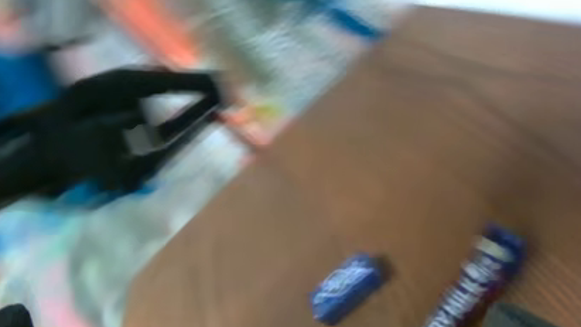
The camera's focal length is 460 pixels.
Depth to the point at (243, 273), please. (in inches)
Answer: approximately 25.9 inches
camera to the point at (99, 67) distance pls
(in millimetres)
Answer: approximately 839 millimetres
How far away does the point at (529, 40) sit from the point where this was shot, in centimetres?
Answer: approximately 55.5 centimetres
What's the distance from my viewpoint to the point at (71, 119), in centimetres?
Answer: approximately 23.5 centimetres
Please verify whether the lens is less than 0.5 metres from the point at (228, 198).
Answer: nope
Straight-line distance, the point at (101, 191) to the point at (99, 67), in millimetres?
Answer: approximately 677 millimetres
